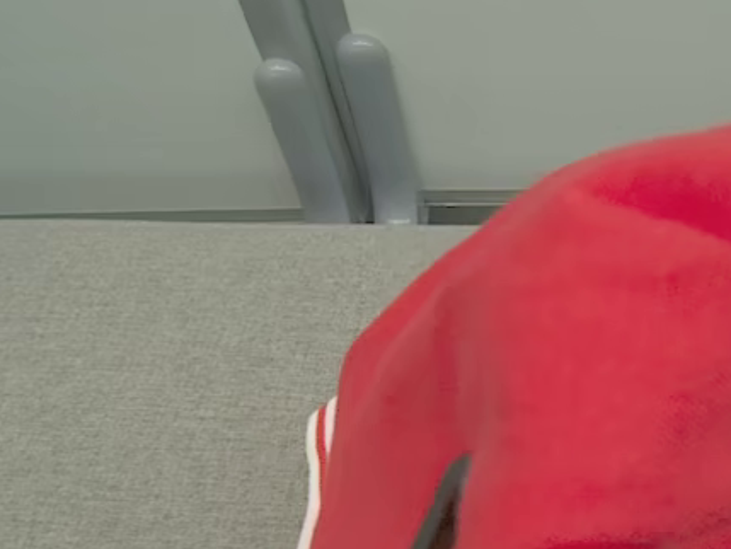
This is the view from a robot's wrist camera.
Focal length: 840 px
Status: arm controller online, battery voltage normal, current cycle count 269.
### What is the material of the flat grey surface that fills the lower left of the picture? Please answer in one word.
Fabric

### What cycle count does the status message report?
269 cycles

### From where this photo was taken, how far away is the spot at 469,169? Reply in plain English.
72 centimeters.

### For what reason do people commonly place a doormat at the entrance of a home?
People place a doormat at the entrance so that dirt and moisture can be wiped from shoes before entering.

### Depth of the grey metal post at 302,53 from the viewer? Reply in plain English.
Roughly 64 centimeters.

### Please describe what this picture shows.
The picture shows a red cloth item with white trim lying on a grey textured surface, with two rounded grey uprights and a pale panelled background behind it.

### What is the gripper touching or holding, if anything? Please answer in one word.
Fabric

